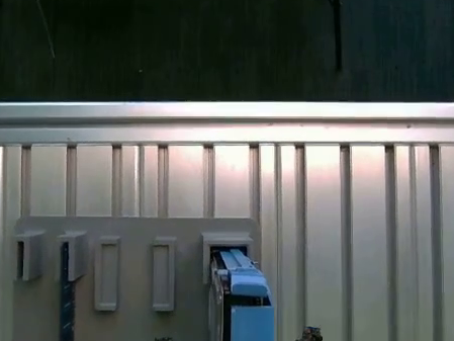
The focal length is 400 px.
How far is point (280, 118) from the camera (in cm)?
35.1
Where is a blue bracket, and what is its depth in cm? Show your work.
Location: (253, 320)
Opposite edges: (231, 307), (271, 304)
Size in the image = √((271 − 231)² + (307 − 304)²) = 40 px
Real size ≈ 2.0 cm
Depth = focal length × real size ÷ size in the image = 400 × 2.0 ÷ 40 = 20.0 cm
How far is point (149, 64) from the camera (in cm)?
118.4
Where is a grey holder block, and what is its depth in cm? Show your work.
Location: (163, 250)
Opposite edges: (163, 237), (163, 311)
Size in the image = 311 − 237 = 74 px
Real size ≈ 6.0 cm
Depth = focal length × real size ÷ size in the image = 400 × 6.0 ÷ 74 = 32.4 cm
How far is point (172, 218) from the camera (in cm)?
33.8
